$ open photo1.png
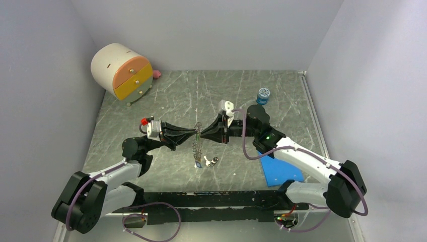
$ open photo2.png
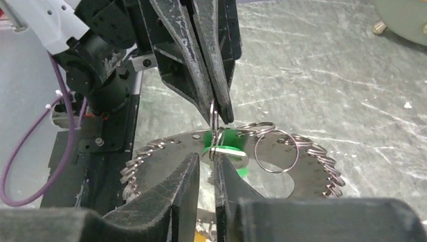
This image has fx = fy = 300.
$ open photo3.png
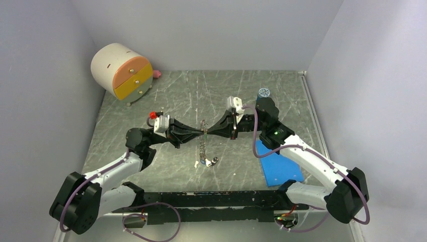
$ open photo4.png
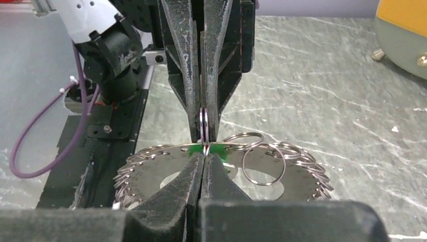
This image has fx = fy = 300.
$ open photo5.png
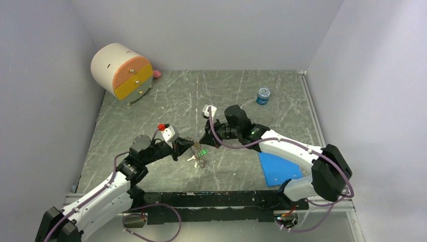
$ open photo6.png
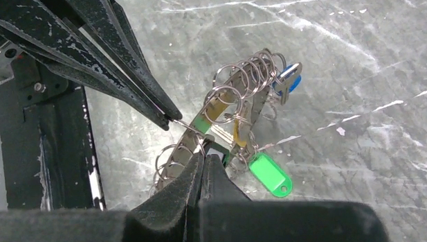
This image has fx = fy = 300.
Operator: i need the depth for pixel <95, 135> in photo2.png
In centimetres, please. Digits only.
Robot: 47.0
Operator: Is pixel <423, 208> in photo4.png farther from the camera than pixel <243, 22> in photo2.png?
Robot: No
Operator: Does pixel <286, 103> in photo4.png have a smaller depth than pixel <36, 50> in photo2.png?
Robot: Yes
